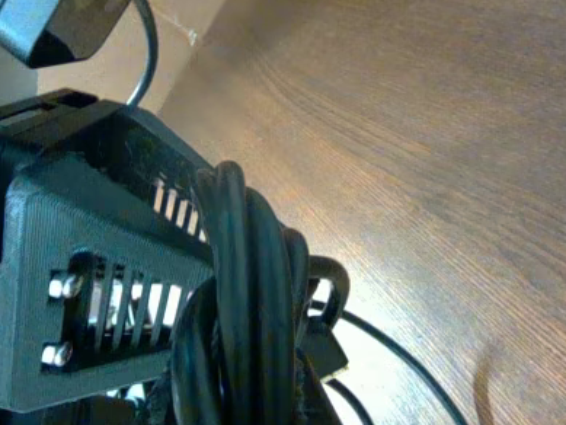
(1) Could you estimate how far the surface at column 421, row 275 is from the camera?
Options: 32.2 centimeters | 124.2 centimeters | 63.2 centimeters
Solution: 32.2 centimeters
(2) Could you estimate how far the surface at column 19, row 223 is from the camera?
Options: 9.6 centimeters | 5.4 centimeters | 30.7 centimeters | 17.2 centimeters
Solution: 9.6 centimeters
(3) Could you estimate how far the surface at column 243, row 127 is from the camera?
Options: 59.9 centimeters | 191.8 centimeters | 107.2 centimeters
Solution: 59.9 centimeters
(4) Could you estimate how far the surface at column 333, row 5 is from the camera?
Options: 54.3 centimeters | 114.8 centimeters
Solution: 54.3 centimeters
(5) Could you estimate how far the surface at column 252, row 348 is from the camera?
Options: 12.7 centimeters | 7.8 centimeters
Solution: 7.8 centimeters
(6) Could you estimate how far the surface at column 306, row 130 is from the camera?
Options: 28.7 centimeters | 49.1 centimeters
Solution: 49.1 centimeters
